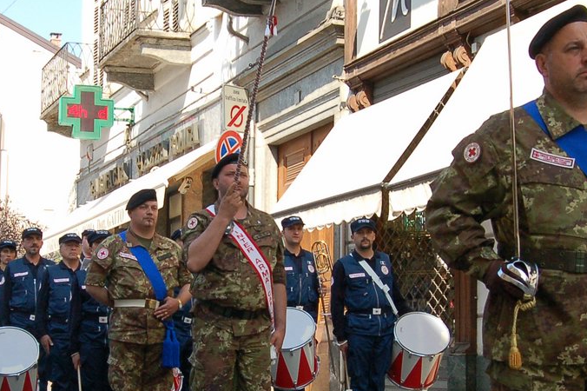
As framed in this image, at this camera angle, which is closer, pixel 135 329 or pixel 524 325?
pixel 524 325

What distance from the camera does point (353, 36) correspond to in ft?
50.2

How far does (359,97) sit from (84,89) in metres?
12.7

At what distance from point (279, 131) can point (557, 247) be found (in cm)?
1385

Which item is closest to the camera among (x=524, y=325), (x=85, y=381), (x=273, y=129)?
(x=524, y=325)

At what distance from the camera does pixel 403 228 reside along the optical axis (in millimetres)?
14693

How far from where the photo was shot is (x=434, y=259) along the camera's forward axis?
14.2 metres

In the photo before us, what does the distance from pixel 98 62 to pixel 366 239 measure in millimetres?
14694

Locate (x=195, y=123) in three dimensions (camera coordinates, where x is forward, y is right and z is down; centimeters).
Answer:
(2135, -163, -119)

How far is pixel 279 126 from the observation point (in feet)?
58.8

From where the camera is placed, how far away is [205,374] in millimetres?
6953

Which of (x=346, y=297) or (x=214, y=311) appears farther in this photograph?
(x=346, y=297)

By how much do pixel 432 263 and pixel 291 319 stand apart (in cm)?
416

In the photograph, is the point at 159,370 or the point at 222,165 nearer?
the point at 222,165

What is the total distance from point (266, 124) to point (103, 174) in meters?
10.5

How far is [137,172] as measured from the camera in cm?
2487

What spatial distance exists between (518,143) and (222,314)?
10.3 feet

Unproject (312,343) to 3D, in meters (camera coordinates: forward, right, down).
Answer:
(10.06, 0.15, 1.16)

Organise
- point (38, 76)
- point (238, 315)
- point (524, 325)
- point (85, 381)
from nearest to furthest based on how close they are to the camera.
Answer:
point (524, 325) → point (238, 315) → point (85, 381) → point (38, 76)

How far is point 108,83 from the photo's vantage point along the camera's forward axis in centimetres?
2865

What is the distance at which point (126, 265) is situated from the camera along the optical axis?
8647mm

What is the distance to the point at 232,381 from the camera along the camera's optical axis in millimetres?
6957

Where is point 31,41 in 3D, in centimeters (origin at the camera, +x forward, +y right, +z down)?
(6016, -1230, -723)
